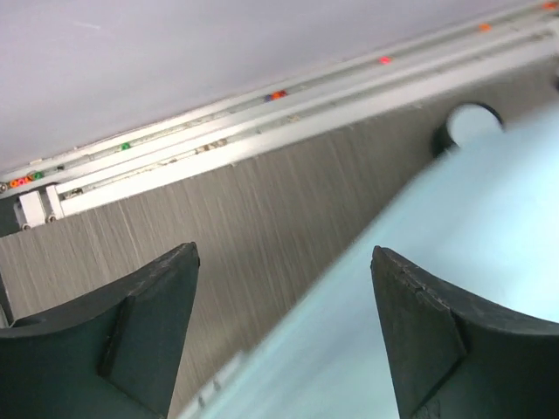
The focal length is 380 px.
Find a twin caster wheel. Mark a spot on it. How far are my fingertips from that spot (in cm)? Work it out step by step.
Where the fingertips would meet: at (281, 256), depth ~ 14.9 cm
Twin caster wheel: at (473, 121), depth ~ 38.5 cm
Ahead = object depth - fingertip depth = 38.5 - 14.9 = 23.6 cm
Right of the fingertips ~ 19.2 cm
Down from the fingertips ~ -10.9 cm
Distance = sqrt(ahead**2 + right**2 + down**2) = sqrt(23.6**2 + 19.2**2 + (-10.9)**2) = 32.3 cm
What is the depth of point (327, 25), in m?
0.332
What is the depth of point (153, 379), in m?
0.104
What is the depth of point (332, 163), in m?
0.394
